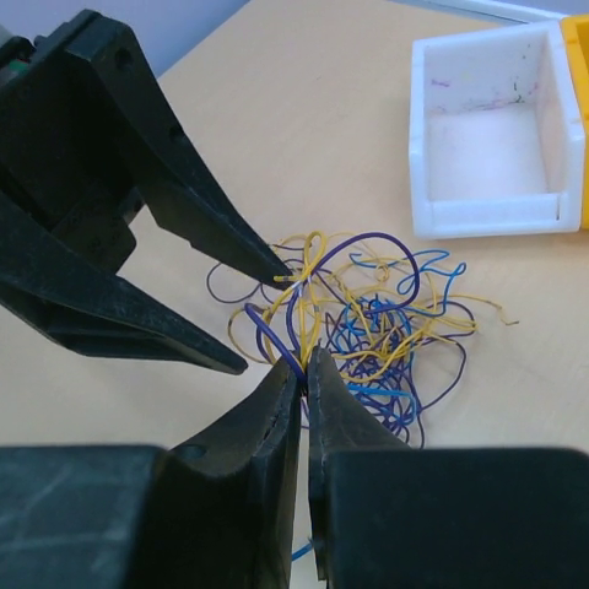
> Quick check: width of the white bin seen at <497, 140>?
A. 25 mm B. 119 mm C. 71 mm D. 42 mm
B
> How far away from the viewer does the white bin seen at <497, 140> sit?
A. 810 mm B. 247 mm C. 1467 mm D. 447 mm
D
